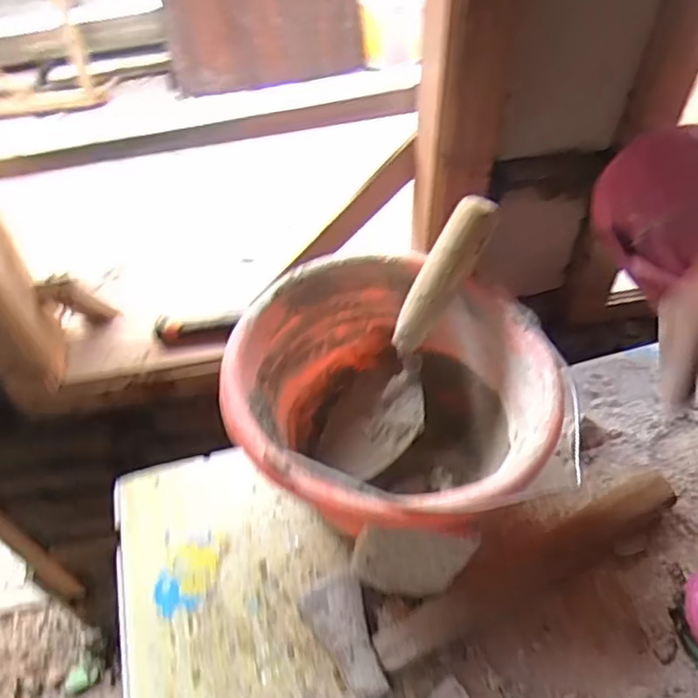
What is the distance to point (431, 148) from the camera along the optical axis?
622mm

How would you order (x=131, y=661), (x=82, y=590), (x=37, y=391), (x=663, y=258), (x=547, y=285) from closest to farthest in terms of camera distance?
(x=663, y=258), (x=131, y=661), (x=37, y=391), (x=547, y=285), (x=82, y=590)

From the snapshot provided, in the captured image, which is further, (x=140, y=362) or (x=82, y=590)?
(x=82, y=590)

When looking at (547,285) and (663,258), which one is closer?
(663,258)

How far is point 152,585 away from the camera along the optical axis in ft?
1.744

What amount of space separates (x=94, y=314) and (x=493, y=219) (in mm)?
491

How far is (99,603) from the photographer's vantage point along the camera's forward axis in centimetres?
120.7

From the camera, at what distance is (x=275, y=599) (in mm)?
517

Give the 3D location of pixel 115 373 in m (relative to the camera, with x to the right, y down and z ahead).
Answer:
(-0.260, 0.027, 0.698)

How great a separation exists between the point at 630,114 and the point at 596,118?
0.106 feet

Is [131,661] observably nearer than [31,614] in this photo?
Yes

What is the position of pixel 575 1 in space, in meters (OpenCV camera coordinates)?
(0.173, -0.266, 0.478)

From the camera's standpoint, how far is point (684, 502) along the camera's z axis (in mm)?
554

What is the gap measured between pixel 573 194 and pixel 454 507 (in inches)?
14.84

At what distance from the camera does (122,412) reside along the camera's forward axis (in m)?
0.735

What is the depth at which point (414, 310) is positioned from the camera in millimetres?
502

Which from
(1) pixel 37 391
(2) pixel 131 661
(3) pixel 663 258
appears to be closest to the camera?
(3) pixel 663 258

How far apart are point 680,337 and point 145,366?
55.1 centimetres

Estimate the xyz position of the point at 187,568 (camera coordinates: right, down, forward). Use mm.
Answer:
(-137, 186, 530)

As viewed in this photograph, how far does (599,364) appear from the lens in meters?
0.644

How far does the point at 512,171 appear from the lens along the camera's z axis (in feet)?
1.941

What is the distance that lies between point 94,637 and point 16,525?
0.461m

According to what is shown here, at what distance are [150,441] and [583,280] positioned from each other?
562 millimetres
